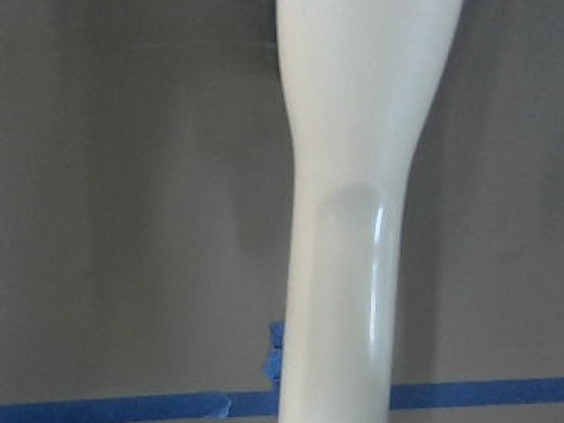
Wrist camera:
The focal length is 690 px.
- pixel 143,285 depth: 210mm.
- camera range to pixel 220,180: 200mm.
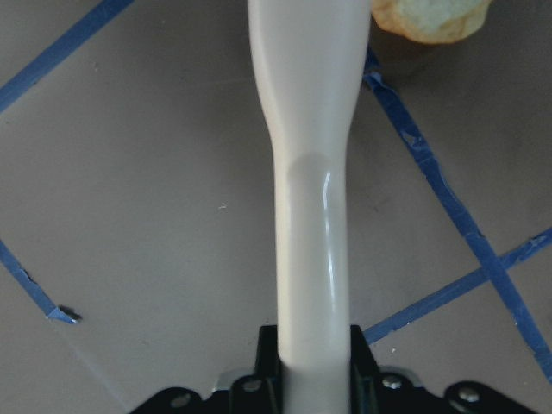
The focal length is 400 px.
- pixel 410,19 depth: 179mm.
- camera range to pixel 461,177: 220mm.
